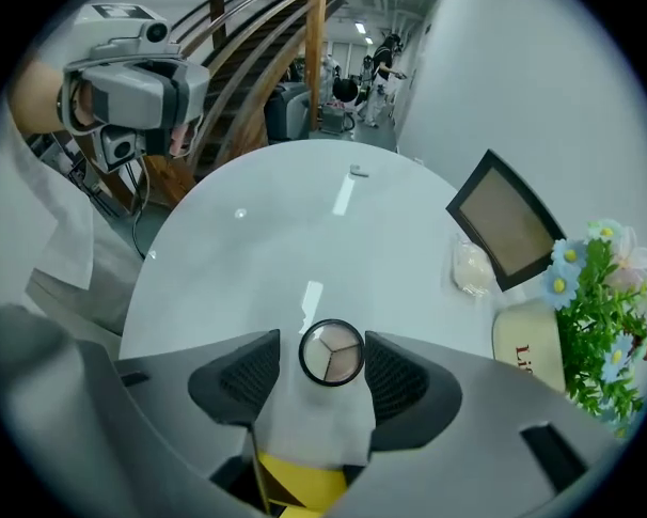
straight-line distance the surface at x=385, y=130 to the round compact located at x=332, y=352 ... 326.1 cm.
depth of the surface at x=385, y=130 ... 221.1 cm.
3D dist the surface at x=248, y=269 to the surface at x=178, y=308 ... 8.5 cm.
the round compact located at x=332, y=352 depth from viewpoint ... 10.9 cm.
